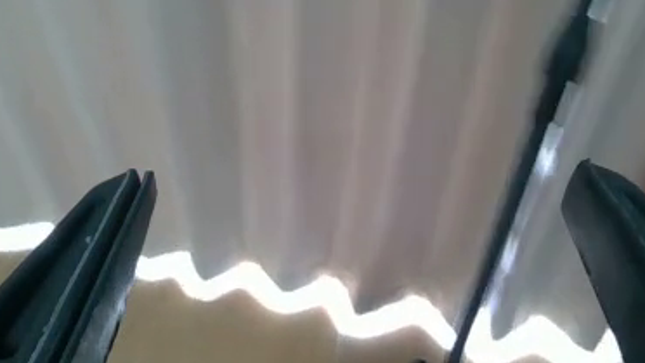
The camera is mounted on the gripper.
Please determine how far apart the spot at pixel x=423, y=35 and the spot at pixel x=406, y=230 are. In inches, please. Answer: Looks like 14.0 in.
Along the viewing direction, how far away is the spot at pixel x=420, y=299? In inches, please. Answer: I'd say 42.3 in.
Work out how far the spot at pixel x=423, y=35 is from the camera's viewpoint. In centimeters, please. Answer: That's 73.0 cm.
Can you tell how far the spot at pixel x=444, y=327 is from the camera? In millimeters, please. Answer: The spot at pixel x=444, y=327 sits about 1093 mm away.
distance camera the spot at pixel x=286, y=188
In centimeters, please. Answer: The depth is 96.5 cm.
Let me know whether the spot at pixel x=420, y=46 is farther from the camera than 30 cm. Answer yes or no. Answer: yes
